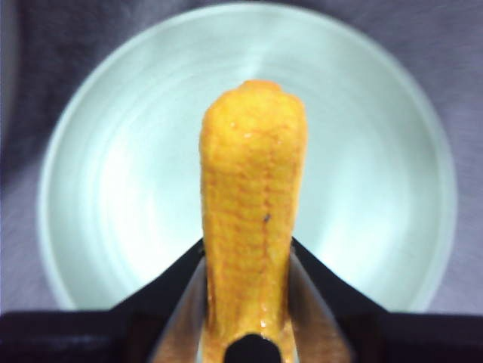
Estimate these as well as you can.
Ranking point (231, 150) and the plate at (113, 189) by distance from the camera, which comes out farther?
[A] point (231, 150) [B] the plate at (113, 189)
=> [B] the plate at (113, 189)
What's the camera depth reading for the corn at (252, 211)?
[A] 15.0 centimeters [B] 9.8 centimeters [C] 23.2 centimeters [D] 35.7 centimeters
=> [B] 9.8 centimeters
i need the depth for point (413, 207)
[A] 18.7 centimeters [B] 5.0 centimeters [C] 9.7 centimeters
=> [A] 18.7 centimeters
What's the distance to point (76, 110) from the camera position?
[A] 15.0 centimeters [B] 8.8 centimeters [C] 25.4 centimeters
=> [A] 15.0 centimeters
